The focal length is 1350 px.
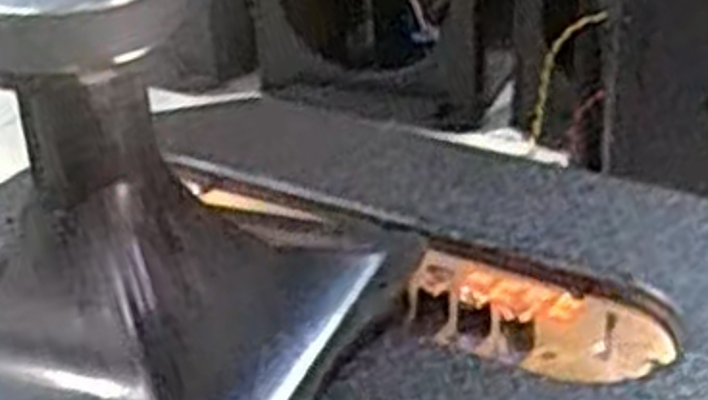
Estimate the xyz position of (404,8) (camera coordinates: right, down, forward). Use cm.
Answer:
(7.6, -28.5, 200.6)

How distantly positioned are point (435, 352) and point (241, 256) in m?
0.083

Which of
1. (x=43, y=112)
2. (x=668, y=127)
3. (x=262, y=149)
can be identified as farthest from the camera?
(x=668, y=127)

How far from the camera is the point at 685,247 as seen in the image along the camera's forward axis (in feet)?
1.874

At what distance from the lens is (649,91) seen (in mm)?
1288

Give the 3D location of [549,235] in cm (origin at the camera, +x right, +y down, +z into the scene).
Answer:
(8.5, 1.6, 59.2)

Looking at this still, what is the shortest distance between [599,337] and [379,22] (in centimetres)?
154.0

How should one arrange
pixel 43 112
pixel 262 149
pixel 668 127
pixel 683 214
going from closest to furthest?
pixel 43 112, pixel 683 214, pixel 262 149, pixel 668 127

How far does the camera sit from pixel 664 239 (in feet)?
1.901

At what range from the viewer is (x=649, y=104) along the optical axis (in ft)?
4.249

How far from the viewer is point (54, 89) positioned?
0.437m

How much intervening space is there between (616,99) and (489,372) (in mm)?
849

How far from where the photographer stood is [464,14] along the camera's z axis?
1979 millimetres

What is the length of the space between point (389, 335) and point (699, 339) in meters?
0.118

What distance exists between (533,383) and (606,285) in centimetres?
7.1

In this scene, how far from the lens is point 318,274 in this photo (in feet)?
1.732

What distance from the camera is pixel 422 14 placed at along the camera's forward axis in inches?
78.58

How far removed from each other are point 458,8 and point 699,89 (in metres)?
0.743

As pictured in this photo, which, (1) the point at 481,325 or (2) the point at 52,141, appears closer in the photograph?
(2) the point at 52,141

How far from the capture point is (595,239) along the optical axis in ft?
1.926

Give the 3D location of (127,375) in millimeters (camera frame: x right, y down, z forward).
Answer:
(-71, 56, 422)

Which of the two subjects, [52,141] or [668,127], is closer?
[52,141]
